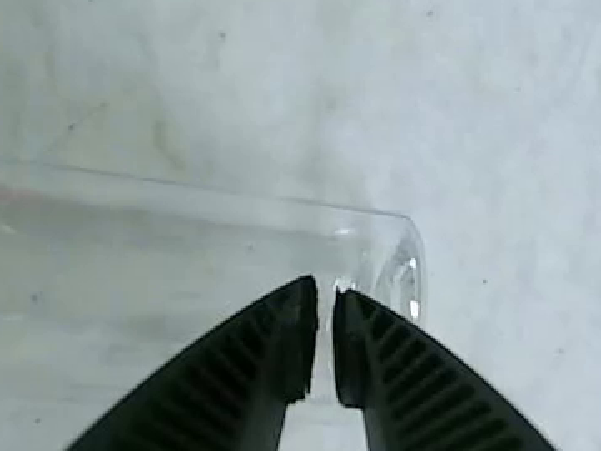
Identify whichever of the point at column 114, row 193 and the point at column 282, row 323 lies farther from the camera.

point at column 114, row 193

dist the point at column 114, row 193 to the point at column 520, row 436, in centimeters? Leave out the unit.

10.9

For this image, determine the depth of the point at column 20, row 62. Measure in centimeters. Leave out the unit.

17.0

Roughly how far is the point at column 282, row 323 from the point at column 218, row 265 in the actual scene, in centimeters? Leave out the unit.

5.3

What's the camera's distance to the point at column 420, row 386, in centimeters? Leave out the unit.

10.4

